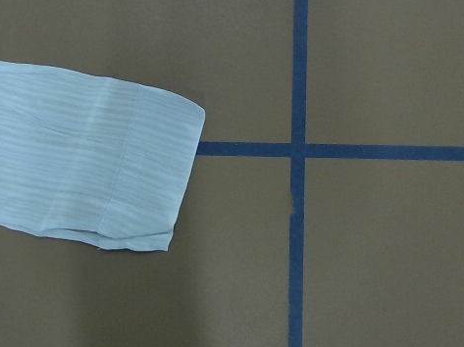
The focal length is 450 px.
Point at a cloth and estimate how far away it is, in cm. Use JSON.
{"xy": [40, 150], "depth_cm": 33.4}
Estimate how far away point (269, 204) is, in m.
0.325
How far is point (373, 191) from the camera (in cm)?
32.2
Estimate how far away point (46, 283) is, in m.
0.331
